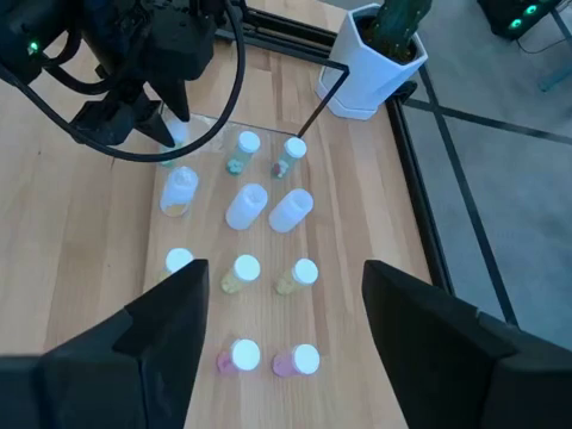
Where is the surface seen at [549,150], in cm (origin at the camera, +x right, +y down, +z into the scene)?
(181.0, -44.0, 283.1)

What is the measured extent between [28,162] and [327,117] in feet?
1.555

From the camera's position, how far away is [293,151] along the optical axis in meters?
0.479

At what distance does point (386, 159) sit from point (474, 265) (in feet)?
5.011

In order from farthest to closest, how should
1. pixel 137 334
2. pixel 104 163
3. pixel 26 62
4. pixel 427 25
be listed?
pixel 427 25
pixel 104 163
pixel 26 62
pixel 137 334

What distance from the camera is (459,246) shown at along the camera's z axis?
6.605 feet

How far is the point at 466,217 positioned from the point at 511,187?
1.738 feet

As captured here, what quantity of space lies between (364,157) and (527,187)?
2.261 meters

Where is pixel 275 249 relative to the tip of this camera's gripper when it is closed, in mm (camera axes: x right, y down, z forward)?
(-13, 25, 367)

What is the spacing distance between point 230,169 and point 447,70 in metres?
2.755

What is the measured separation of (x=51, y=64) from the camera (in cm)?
27.4

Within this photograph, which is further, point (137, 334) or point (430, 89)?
point (430, 89)

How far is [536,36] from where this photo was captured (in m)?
3.543

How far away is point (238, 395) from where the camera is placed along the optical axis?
15.01 inches

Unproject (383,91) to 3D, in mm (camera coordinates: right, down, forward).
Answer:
(159, -205, 658)

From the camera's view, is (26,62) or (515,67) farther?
(515,67)

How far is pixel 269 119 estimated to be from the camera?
2.078 ft

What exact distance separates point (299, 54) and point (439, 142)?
196.0 centimetres

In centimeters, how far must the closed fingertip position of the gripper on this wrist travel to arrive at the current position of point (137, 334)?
5.3

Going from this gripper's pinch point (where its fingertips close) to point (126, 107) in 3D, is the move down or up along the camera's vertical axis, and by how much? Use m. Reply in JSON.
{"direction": "up", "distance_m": 0.108}

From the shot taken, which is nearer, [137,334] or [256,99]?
[137,334]

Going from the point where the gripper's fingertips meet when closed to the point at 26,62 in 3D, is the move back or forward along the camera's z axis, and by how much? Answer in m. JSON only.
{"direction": "forward", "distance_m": 0.140}

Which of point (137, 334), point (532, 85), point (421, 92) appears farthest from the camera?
point (532, 85)

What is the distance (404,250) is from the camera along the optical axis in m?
0.625

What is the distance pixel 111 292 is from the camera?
0.413 meters

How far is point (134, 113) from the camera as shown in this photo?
12.77 inches

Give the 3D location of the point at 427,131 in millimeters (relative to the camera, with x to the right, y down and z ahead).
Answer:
(824, -488, 2359)
